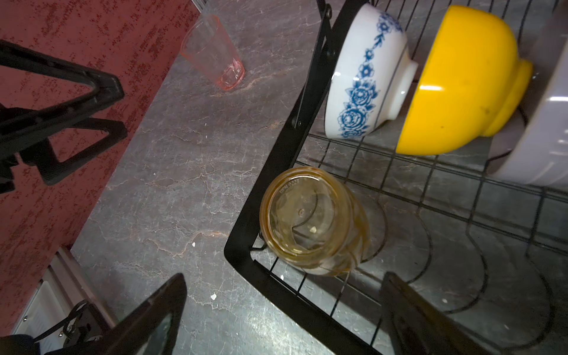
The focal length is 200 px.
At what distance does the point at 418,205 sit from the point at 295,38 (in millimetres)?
332

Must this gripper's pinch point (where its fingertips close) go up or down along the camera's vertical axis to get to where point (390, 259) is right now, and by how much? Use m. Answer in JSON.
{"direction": "down", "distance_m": 0.031}

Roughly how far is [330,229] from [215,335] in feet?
0.748

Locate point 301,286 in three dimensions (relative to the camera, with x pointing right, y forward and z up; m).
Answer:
(0.023, 0.220, -0.118)

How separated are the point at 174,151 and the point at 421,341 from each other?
17.29 inches

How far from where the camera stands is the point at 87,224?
44.9cm

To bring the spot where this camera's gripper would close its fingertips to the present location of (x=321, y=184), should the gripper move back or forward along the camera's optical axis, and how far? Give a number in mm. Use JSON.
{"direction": "forward", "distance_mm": 40}

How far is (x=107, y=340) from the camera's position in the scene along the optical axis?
0.063 m

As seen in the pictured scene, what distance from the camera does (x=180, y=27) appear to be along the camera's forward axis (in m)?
0.587

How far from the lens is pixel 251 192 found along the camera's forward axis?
0.204 metres

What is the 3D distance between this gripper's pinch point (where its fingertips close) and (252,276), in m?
0.110

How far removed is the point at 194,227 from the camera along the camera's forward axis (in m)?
0.319

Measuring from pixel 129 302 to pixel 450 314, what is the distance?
42.7cm

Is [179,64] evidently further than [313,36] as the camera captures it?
Yes

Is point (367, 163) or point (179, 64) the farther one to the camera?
point (179, 64)

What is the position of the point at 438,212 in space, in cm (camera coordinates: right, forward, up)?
(15.4, 19.5, -3.7)

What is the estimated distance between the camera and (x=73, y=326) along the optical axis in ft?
1.114

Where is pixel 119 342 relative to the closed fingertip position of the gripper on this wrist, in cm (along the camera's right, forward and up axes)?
(-4.9, -3.2, 0.1)

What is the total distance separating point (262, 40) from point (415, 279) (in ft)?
1.445

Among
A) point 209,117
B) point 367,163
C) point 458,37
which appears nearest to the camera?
point 458,37

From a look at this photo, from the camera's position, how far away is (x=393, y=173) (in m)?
0.223

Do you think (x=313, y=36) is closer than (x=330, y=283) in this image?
No

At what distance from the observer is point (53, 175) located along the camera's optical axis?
18.3 centimetres

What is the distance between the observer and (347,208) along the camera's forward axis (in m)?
0.125

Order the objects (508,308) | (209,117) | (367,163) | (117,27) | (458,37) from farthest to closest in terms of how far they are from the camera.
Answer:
(117,27) > (209,117) > (367,163) > (508,308) > (458,37)

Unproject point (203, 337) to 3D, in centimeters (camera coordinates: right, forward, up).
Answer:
(-9.7, 25.2, -19.5)

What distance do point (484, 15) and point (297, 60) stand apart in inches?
10.03
